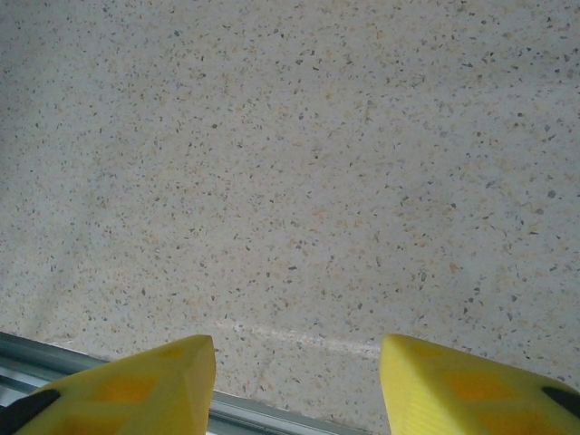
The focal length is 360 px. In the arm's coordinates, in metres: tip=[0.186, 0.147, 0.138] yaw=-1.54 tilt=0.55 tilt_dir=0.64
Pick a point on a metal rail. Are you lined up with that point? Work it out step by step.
Metal rail: at (272, 419)
Going straight down, the gripper lands at: (367, 275)
Error right in the picture ≈ -0.066 m
Error up in the picture ≈ -0.104 m
Picture right, in the arm's axes = (cos(yaw), sin(yaw)) = (cos(-1.54), sin(-1.54)) = (0.031, -1.000)
Picture up, in the arm's axes = (-sin(yaw), cos(yaw)) = (1.000, 0.031)
Move = error right × picture right + error up × picture up = -0.066 × (0.031, -1.000) + (-0.104) × (1.000, 0.031) = (-0.106, 0.063) m
New position = tip + move = (0.186, 0.147) + (-0.106, 0.063) = (0.080, 0.210) m
Length of the move = √((-0.106)² + 0.063²) = 0.123 m
Lined up (within 0.02 m)? 0.123 ≥ 0.02, so no
